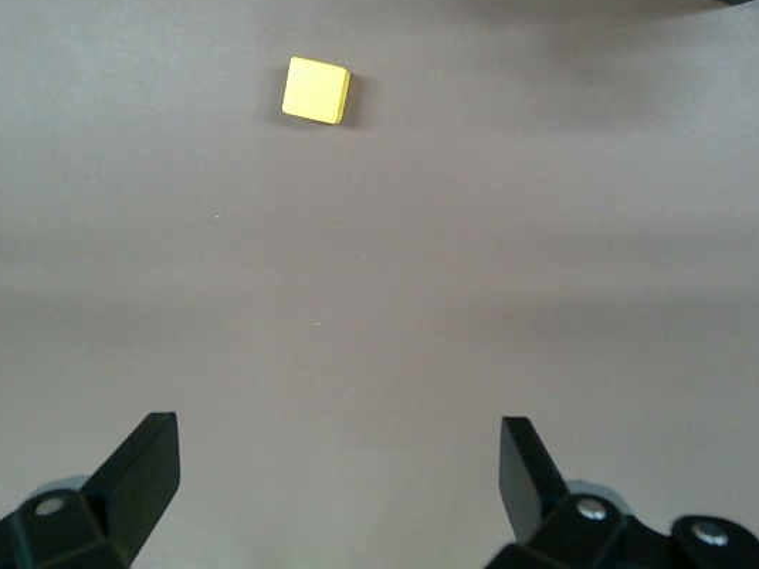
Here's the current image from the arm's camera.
What distance is the yellow block from the camera at in cm?
49
will need to grip the yellow block, how wide is it
Use cm.
5
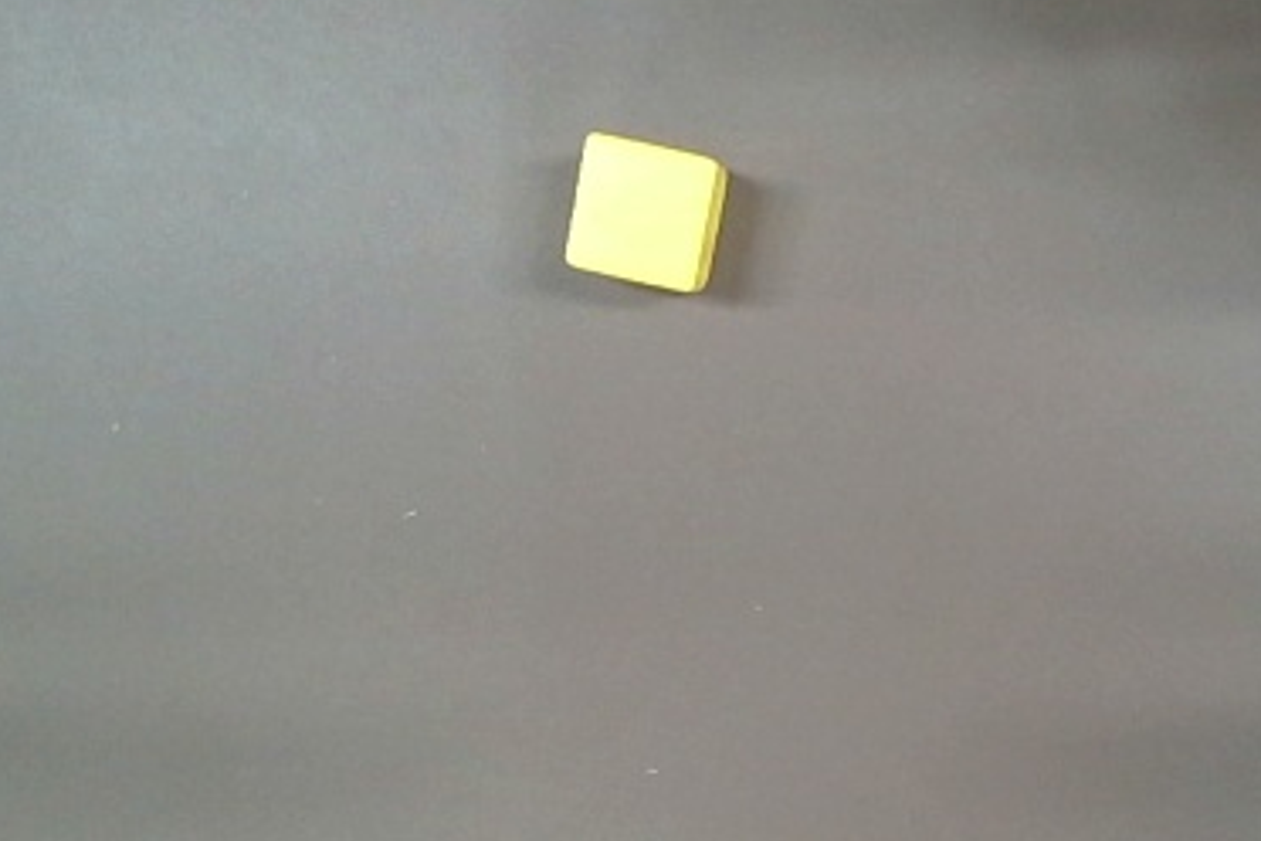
What distance is the yellow block from the camera at in cm?
49
